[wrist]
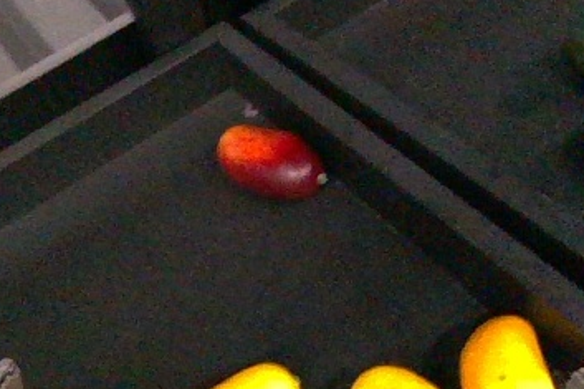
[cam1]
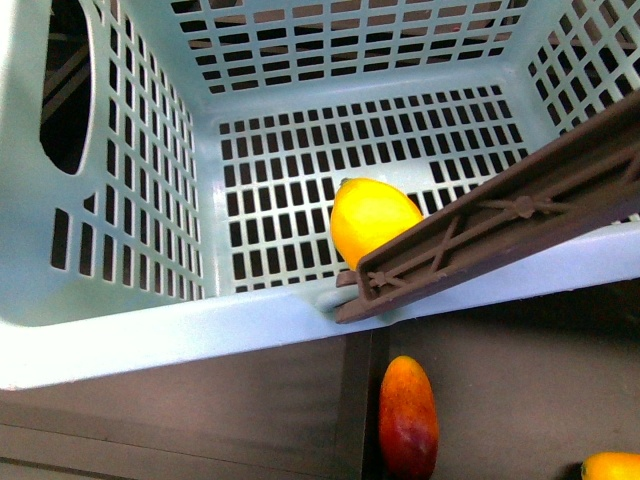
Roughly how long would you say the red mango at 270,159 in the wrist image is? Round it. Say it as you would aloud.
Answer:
Eleven centimetres
